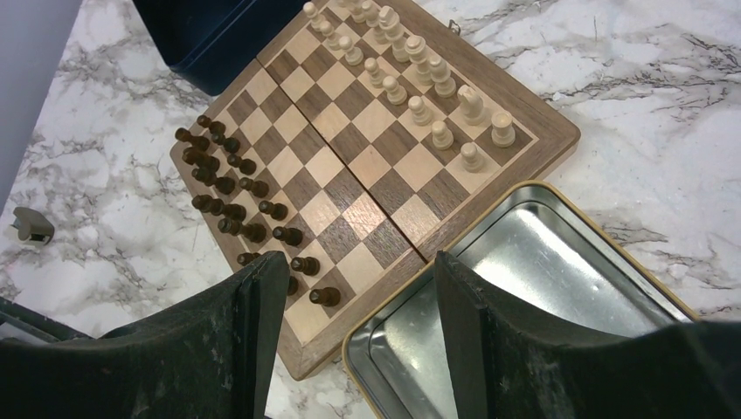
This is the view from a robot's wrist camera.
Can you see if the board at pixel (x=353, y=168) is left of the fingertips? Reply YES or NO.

YES

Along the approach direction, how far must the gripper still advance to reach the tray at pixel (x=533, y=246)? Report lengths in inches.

Still 3.0 in.

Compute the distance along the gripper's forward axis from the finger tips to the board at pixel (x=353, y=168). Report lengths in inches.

Looks like 6.1 in.

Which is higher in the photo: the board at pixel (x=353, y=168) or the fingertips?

The board at pixel (x=353, y=168) is higher in the photo.

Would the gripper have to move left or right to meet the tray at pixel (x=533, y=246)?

The answer is right.

